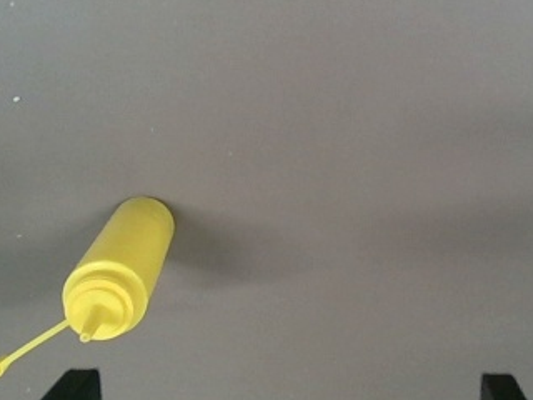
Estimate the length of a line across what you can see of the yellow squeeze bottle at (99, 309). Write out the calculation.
Physical span ≈ 4.4 cm
Edge pixels: (67, 282), (126, 331)
Span in the image = √((126 − 67)² + (331 − 282)²) = 77 px
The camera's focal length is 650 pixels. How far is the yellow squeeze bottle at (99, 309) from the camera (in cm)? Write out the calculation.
Distance from the camera = focal length × physical span ÷ span in the image = 650 × 4.4 ÷ 77 = 37.1 cm
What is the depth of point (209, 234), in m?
0.511
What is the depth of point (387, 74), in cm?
49.4
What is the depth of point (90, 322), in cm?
34.9
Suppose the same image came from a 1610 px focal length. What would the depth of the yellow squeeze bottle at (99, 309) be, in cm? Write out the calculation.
Distance from the camera = focal length × physical span ÷ span in the image = 1610 × 4.4 ÷ 77 = 92.0 cm
